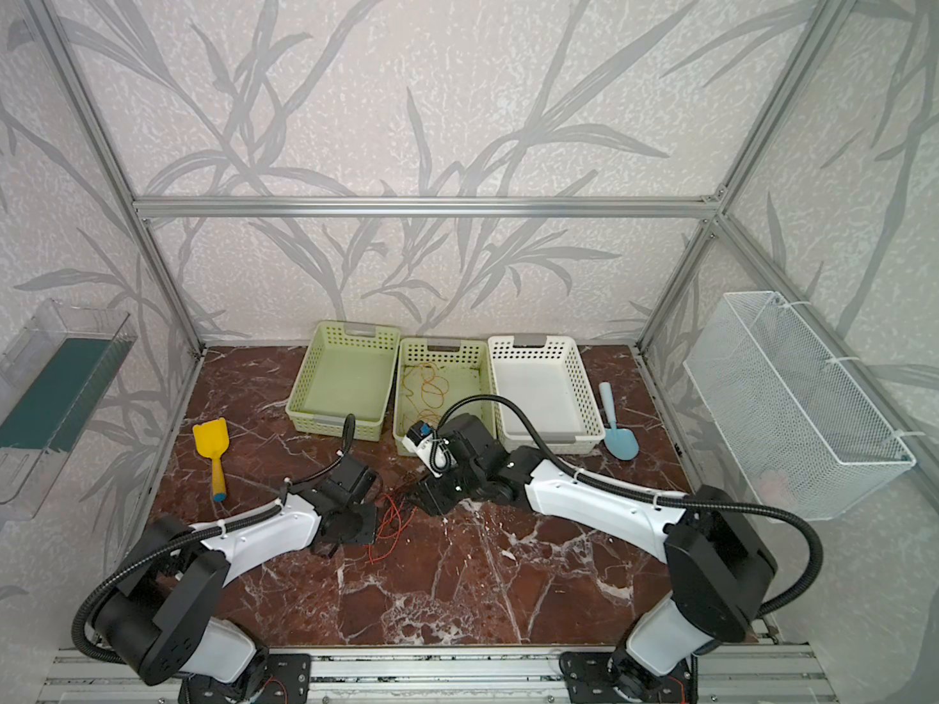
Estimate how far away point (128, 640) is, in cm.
43.2
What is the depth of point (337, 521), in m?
0.657
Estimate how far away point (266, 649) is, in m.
0.672
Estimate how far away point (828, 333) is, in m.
0.738
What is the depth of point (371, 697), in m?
0.741
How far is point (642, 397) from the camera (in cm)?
114.0
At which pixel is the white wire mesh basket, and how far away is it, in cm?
(811, 437), 63.4 cm
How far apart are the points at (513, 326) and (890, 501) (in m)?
0.773
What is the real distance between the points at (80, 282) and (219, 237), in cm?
29.6
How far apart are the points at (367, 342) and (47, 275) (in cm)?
65.5
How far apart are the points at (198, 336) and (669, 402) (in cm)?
121.6
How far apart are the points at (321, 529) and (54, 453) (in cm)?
36.0
